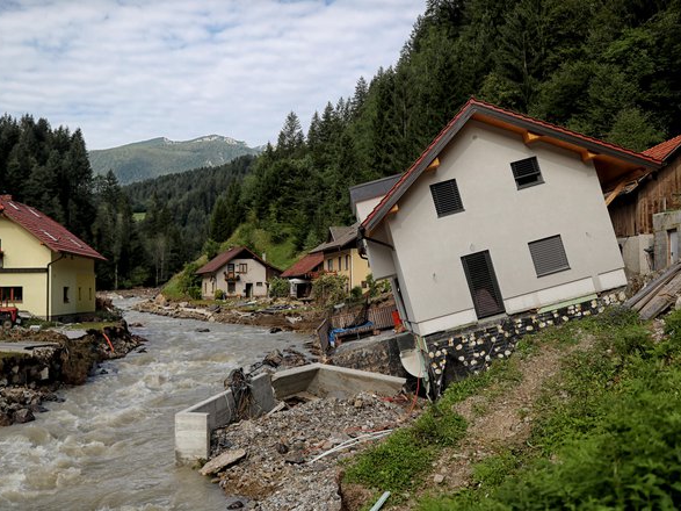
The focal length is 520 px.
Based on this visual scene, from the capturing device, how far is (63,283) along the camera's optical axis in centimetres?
3591

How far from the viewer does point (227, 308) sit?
60.7 m

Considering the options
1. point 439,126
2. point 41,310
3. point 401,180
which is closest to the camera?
point 401,180

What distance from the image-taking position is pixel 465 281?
50.2 feet

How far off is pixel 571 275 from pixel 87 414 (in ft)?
55.9

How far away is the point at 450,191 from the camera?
51.2 feet

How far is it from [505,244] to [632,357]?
20.6 ft

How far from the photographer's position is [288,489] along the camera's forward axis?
10.8 metres

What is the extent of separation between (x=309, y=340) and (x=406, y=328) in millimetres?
17023

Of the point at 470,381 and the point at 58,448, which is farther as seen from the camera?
the point at 58,448

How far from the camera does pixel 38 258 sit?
33656 mm

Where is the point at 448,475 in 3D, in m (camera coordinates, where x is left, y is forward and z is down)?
(-1.73, 8.44, 3.53)

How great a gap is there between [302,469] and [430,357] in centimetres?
511

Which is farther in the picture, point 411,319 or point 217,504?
point 411,319

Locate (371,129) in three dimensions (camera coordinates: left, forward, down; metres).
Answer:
(-4.34, 72.86, -17.46)

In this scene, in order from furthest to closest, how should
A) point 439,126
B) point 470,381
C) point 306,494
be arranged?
point 439,126 → point 470,381 → point 306,494

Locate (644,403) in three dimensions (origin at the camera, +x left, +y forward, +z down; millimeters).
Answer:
(-3495, 6106, 1702)

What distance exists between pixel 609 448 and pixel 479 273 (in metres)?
10.5

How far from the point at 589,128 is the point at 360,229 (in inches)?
1159

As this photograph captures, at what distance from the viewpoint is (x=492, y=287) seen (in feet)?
50.3

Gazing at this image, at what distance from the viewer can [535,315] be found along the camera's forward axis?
599 inches

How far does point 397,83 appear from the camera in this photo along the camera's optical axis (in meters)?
66.5

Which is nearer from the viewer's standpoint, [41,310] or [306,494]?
[306,494]
